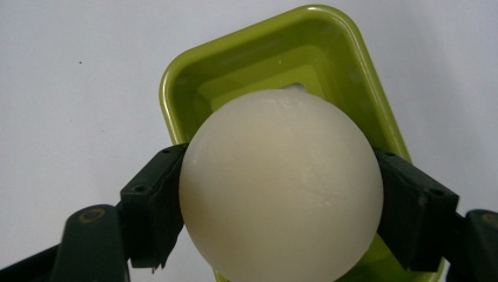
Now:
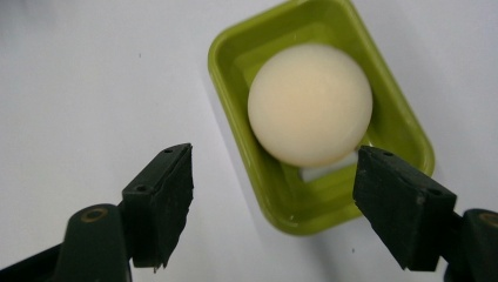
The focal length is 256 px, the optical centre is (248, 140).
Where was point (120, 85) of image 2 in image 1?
[55, 98]
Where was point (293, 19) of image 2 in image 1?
[277, 41]
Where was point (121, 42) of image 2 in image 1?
[56, 40]
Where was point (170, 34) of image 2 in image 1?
[121, 35]
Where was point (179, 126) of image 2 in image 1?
[129, 160]
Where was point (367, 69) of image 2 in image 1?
[369, 122]
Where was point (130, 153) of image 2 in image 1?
[69, 189]
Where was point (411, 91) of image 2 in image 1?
[418, 139]
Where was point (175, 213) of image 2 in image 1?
on the gripper
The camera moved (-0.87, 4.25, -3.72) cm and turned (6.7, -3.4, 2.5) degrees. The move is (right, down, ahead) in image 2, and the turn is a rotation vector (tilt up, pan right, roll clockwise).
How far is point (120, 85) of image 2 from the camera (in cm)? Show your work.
In image 1: (55, 98)
Lens distortion: small
Corrected for the turn = (55, 98) rotated by (-6.7, 3.4, -2.5) degrees = (79, 137)
Parallax in y = 137 - 85 = 52 px
Pixels from centre = 137 - 140 = -3 px
Depth = (focal length * move down - pixels from centre * move ahead) / parallax = (256 * 4.25 - (-3) * (-3.72)) / 52 = (1088 - 11.16) / 52 = 1076.84 / 52 = 20.7 cm
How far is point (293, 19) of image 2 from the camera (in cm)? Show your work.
In image 1: (277, 41)
Lens distortion: small
Corrected for the turn = (277, 41) rotated by (-6.7, 3.4, -2.5) degrees = (288, 72)
Parallax in y = 72 - 19 = 53 px
Pixels from centre = 72 - 140 = -68 px
Depth = (focal length * move down - pixels from centre * move ahead) / parallax = (256 * 4.25 - (-68) * (-3.72)) / 53 = (1088 - 252.96) / 53 = 835.04 / 53 = 15.8 cm
